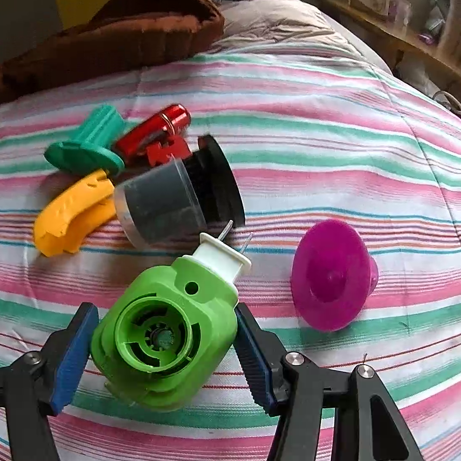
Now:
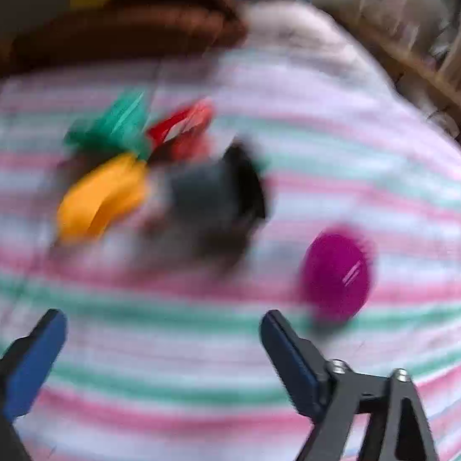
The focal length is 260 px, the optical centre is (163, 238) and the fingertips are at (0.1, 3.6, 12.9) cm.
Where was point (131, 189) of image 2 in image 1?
[102, 200]
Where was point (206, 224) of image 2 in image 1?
[178, 230]
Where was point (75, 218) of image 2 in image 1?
[50, 233]
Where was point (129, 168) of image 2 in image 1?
[100, 179]
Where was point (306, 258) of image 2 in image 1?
[296, 258]
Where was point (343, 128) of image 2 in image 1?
[334, 114]
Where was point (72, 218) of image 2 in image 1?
[48, 234]
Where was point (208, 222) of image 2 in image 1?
[181, 227]
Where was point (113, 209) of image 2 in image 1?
[87, 223]
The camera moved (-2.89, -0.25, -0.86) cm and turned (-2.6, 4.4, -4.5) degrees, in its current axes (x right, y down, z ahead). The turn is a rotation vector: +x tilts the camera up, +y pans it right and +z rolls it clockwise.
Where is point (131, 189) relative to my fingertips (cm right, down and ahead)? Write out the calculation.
In image 1: (102, 200)
Lens distortion: small
Without the rotation = (102, 200) rotated by (2.6, -4.4, 4.5) degrees = (84, 181)
Disparity in x = 84 - 131 = -47 px
Pixels from centre = 84 - 163 = -79 px
Depth = (focal length * move right - pixels from centre * move ahead) / disparity = (260 * (-2.89) - (-79) * (-0.86)) / (-47) = (-751.4 - 67.94) / (-47) = -819.34 / (-47) = 17.4 cm
Right of the camera = (x - centre x) * depth / focal length = (131 - 163) * 17.4 / 260 = -2.1 cm
Down from the camera = (y - centre y) * depth / focal length = (189 - 238) * 17.4 / 260 = -3.3 cm
Offset = (right, down, depth) - fingertips = (-2.1, -3.3, 17.4) - (0.1, 3.6, 12.9) = (-2.2, -6.9, 4.5) cm
Between the fingers? no
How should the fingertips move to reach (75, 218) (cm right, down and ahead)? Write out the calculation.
In image 1: (50, 233)
Lens distortion: too large to triangulate
Depth ~ 15.6 cm
Right of the camera ~ -5.5 cm
Down from the camera ~ -1.3 cm
Offset = (right, down, depth) - fingertips = (-5.5, -1.3, 15.6) - (0.1, 3.6, 12.9) = (-5.6, -4.9, 2.7) cm
Between the fingers? no
